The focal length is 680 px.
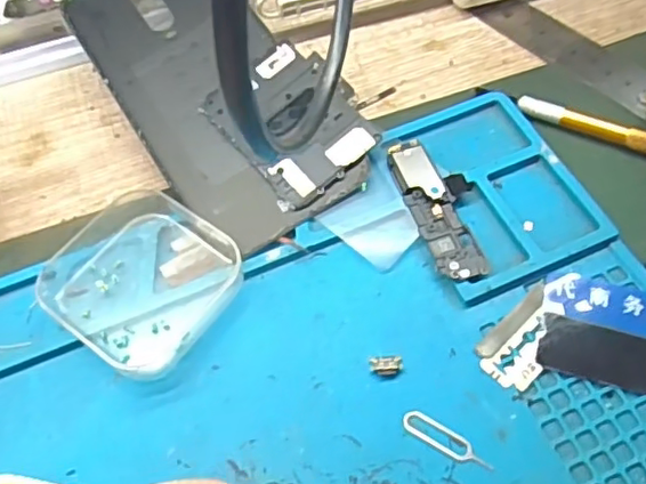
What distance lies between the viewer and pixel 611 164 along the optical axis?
29.3cm

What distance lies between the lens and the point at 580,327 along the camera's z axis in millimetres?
248

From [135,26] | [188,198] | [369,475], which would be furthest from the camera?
[135,26]

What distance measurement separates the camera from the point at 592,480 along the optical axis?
0.221 metres

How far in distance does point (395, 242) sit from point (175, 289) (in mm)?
88

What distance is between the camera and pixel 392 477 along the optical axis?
22.5cm

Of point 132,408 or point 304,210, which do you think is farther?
point 304,210

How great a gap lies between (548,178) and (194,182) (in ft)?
0.487

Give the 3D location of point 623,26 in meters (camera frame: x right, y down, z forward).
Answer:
(0.150, -0.107, 0.340)

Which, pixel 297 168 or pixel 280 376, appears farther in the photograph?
pixel 297 168

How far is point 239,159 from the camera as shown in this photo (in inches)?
11.28

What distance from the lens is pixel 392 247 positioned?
26.9cm

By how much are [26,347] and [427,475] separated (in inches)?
6.11

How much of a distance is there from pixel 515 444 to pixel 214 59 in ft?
0.668

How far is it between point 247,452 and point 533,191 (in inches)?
6.12

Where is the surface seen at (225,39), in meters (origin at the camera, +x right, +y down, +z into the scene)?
(-0.044, -0.092, 0.308)

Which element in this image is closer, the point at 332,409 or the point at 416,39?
the point at 332,409

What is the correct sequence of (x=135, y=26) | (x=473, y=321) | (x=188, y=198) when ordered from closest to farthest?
1. (x=473, y=321)
2. (x=188, y=198)
3. (x=135, y=26)

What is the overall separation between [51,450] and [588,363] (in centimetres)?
19.1

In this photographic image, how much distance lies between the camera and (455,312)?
0.841ft

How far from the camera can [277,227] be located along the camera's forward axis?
0.275 m

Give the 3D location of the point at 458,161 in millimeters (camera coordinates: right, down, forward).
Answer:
(58, -35, 293)

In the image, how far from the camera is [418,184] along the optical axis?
0.278 meters
